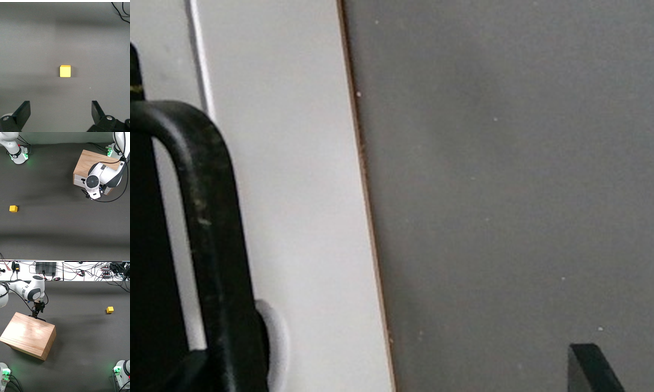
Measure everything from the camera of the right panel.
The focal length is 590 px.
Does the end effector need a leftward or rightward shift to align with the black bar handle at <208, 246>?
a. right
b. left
b.
